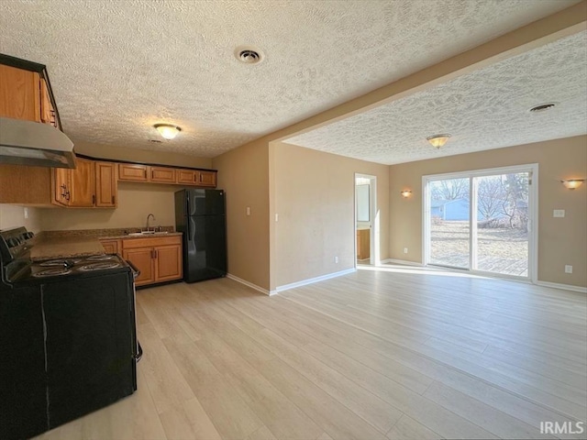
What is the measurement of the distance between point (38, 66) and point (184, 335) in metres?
2.67

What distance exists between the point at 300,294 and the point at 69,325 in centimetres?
283

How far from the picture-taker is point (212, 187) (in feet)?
17.3

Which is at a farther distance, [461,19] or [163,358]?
[163,358]

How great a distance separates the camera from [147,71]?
6.77ft

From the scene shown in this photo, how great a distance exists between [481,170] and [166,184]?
6.31 meters

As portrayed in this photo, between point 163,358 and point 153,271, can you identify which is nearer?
point 163,358

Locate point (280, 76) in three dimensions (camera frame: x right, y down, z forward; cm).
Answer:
(-12, -127, 216)

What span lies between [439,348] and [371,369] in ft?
2.57

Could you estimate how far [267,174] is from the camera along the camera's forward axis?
152 inches

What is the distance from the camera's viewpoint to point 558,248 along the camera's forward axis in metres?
4.09

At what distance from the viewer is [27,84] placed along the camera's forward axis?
185cm

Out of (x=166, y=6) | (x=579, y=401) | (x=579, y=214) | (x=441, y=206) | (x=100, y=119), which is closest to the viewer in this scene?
(x=166, y=6)

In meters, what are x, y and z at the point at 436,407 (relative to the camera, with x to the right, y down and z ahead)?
(0.95, 1.24, 1.62)

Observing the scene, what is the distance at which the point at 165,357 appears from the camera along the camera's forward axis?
222cm

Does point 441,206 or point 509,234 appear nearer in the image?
point 509,234

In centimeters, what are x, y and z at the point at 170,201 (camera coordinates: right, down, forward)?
(-256, -39, 509)

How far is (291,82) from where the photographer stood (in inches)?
89.4

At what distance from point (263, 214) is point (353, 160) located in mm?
2645

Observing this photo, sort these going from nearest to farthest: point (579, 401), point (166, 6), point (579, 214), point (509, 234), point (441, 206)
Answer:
1. point (166, 6)
2. point (579, 401)
3. point (579, 214)
4. point (509, 234)
5. point (441, 206)

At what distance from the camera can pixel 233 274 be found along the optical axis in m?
4.82

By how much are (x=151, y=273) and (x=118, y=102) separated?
2.82 m

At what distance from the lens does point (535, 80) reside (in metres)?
2.22
